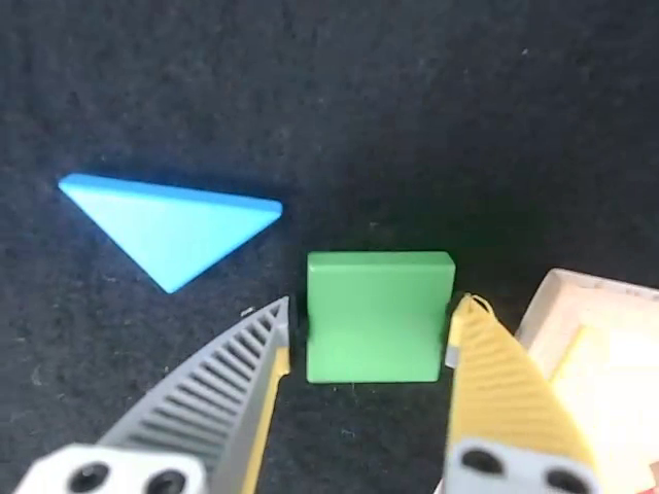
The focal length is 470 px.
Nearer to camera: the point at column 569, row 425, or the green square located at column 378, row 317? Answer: The nearer to the camera, of the point at column 569, row 425 and the green square located at column 378, row 317, is the point at column 569, row 425.
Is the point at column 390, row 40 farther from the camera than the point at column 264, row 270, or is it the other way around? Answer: Comparing the point at column 390, row 40 with the point at column 264, row 270, the object at greater depth is the point at column 264, row 270.
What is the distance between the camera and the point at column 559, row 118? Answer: The point at column 559, row 118 has a depth from the camera of 9.8 cm.
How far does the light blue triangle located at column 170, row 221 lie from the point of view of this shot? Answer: From the look of it, the light blue triangle located at column 170, row 221 is 10.0 cm from the camera.
